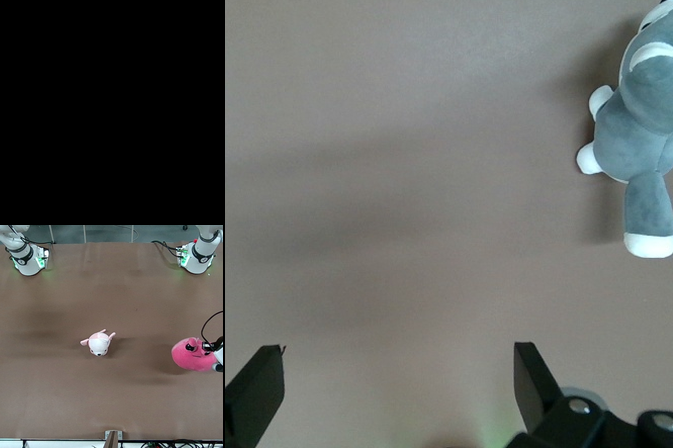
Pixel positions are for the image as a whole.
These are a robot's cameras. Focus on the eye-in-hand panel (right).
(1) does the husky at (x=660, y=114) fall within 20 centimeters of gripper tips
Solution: nope
